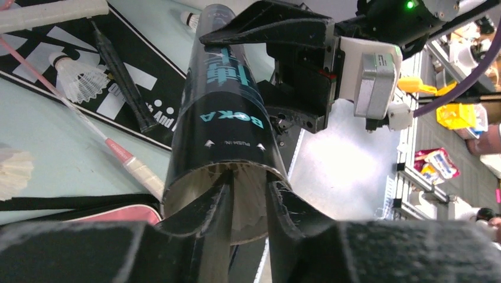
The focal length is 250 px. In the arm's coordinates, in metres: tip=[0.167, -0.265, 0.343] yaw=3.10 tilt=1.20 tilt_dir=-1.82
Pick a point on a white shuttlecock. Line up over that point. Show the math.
White shuttlecock: at (84, 79)
Spot straight below the gripper: (248, 172)
Error right in the image: about -0.132 m
Error up in the image: about 0.182 m
Image right, in the arm's axes = (cos(yaw), sin(yaw)) = (cos(3.10), sin(3.10)) = (-0.999, 0.042)
Image up, in the arm's axes = (-sin(yaw), cos(yaw)) = (-0.042, -0.999)
Move = error right * image right + error up * image up = -0.132 * (-0.999, 0.042) + 0.182 * (-0.042, -0.999) = (0.124, -0.187) m
New position = tip + move = (0.167, -0.265) + (0.124, -0.187) = (0.291, -0.452) m
Distance to move = sqrt(0.124^2 + (-0.187)^2) = 0.224 m
Lined up before the move (within 0.02 m)? 0.224 >= 0.02, so no
